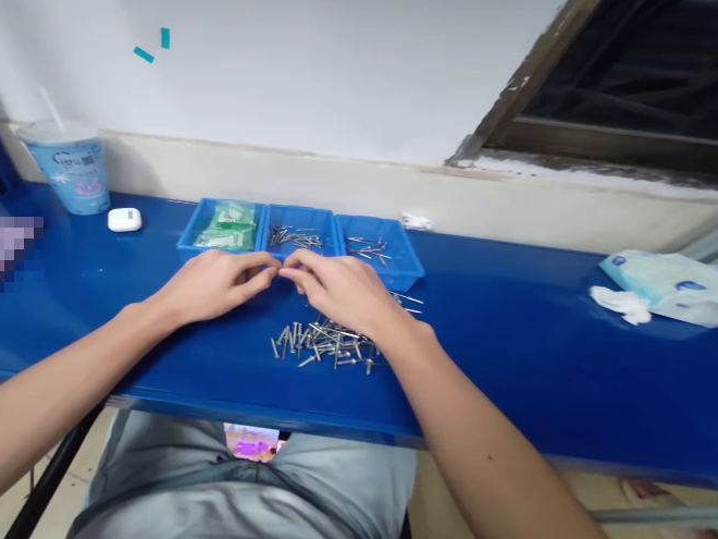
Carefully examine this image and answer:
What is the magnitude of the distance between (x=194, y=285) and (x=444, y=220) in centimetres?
45.2

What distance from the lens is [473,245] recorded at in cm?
62.9

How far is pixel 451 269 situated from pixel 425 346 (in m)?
0.33

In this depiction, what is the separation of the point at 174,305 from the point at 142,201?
360 millimetres

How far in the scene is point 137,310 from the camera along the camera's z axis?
27.9 cm

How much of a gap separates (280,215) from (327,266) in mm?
203

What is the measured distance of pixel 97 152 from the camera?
35.5 centimetres

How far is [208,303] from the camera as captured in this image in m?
0.30

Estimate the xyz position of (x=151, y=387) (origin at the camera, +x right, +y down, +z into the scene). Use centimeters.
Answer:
(-18.1, 13.9, 27.8)

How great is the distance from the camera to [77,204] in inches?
15.16

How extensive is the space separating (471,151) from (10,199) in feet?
2.37

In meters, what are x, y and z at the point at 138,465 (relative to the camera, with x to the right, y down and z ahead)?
(-0.268, 0.319, 0.390)

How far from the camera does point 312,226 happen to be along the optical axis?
51.3 centimetres

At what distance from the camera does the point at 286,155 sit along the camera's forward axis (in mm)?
479

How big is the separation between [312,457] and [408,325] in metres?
0.34

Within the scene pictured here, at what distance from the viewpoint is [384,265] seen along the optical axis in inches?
19.27

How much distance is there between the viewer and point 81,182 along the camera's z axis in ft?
1.19

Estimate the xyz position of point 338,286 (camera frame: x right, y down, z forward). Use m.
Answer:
(-0.020, 0.020, 0.322)
